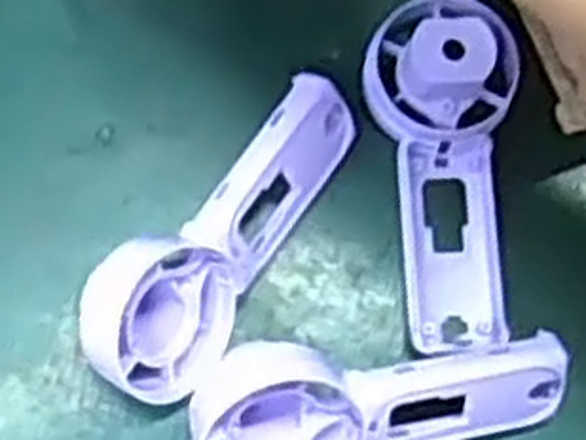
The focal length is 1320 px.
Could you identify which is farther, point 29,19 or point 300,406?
point 29,19

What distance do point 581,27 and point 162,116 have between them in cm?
14.4

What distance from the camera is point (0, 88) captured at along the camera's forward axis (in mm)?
353

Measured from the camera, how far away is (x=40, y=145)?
0.352 metres

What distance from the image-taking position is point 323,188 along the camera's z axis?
0.347 meters

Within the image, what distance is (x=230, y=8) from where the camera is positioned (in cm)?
36.0

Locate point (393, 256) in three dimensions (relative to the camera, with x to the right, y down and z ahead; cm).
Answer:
(2.7, 1.0, 35.0)

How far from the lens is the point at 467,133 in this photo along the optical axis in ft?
1.151

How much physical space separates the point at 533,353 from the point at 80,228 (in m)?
0.121

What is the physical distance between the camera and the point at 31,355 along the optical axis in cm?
33.8

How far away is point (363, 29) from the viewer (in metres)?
0.353

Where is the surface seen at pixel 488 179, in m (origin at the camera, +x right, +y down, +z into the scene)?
(0.052, -0.011, 0.352)

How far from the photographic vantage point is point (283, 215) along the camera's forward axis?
13.26 inches

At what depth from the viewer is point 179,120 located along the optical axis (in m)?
0.353

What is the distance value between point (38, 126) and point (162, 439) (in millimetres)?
91

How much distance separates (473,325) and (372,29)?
8.3 centimetres

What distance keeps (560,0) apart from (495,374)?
11.5 centimetres

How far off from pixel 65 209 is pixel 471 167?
10.9cm

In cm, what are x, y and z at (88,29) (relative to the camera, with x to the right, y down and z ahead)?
(-5.6, -5.2, 35.9)
